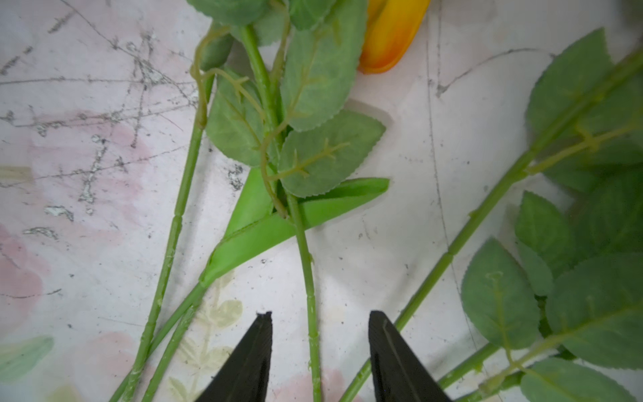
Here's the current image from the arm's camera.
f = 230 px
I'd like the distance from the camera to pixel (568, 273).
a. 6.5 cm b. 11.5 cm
b

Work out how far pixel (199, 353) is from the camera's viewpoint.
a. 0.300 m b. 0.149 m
b

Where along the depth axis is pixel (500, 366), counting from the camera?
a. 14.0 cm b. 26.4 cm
a

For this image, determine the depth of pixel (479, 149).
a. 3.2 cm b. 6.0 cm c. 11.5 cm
c

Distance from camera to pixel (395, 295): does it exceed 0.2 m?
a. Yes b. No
b

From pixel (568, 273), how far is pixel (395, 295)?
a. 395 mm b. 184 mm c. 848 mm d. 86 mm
d

